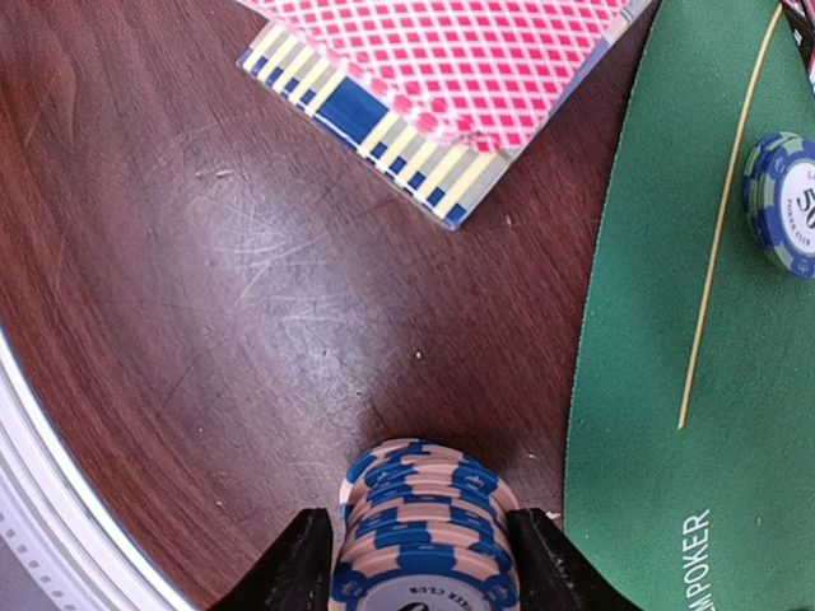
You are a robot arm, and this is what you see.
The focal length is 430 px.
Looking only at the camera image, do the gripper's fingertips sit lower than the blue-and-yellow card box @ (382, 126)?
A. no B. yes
B
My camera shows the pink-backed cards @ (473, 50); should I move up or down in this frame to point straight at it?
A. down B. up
B
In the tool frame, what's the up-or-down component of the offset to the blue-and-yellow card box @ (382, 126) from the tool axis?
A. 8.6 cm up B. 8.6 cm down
A
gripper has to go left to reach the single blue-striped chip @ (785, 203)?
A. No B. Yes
A
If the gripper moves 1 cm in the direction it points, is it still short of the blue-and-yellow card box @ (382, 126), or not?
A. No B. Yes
B
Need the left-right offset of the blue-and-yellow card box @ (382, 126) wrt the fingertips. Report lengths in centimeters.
0.8 cm left.
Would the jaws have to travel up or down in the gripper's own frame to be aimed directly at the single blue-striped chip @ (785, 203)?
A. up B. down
A
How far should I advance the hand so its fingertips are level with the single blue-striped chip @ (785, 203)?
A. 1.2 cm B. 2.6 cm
B
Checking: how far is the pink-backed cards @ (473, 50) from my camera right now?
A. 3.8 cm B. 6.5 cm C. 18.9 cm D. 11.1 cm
B
